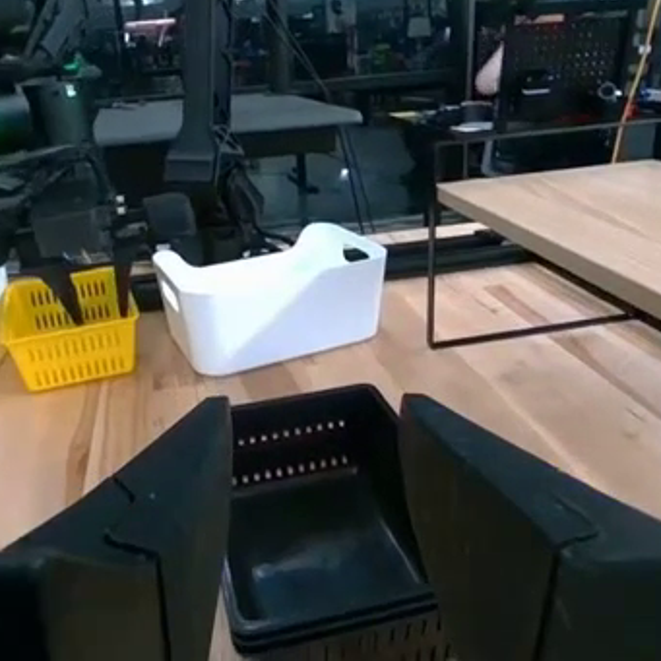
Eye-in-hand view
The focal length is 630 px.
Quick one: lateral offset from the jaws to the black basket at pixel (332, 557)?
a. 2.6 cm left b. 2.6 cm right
b. 2.6 cm right
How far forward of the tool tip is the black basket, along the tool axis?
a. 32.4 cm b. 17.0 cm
b. 17.0 cm
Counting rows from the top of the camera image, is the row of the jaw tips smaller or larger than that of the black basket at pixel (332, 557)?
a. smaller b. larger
a. smaller
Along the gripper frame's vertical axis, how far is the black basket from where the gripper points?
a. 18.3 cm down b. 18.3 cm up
a. 18.3 cm down
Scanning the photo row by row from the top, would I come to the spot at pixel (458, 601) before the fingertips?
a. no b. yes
a. no
